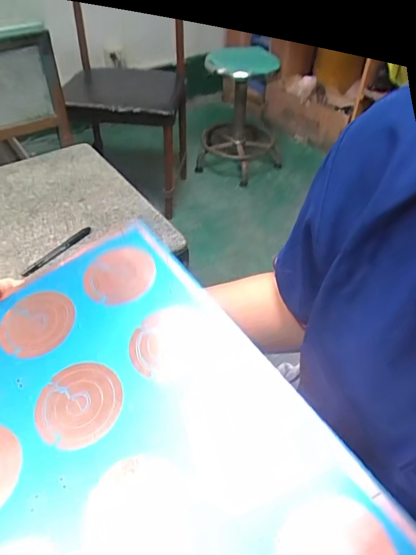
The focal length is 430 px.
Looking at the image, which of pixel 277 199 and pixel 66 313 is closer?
pixel 66 313

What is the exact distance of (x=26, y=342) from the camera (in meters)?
0.349

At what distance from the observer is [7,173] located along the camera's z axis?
32.71 inches

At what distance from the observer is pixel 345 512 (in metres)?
0.251

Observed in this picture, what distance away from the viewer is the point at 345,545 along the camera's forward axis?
0.796 feet

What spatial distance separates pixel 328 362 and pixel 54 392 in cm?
20.6

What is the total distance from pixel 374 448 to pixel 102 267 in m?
0.262

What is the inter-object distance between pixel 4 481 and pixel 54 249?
45.6cm

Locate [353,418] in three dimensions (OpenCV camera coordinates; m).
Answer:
(0.106, 0.102, 0.312)

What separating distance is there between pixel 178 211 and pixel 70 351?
1.237 meters

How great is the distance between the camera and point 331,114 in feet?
5.785

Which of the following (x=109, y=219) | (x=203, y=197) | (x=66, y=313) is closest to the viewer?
(x=66, y=313)

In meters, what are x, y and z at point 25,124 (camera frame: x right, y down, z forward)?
(-0.371, -0.310, 0.871)

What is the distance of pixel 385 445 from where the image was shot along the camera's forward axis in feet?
0.946

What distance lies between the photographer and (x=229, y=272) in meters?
1.415

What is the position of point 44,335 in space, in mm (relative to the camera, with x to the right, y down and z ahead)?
(-133, 48, 351)

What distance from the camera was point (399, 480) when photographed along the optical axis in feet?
0.911

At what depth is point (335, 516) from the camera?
0.824ft

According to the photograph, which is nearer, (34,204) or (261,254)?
(34,204)

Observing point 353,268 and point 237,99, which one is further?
point 237,99

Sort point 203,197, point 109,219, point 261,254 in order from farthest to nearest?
point 203,197 > point 261,254 > point 109,219

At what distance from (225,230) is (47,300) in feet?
3.982

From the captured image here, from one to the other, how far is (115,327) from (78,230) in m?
0.430
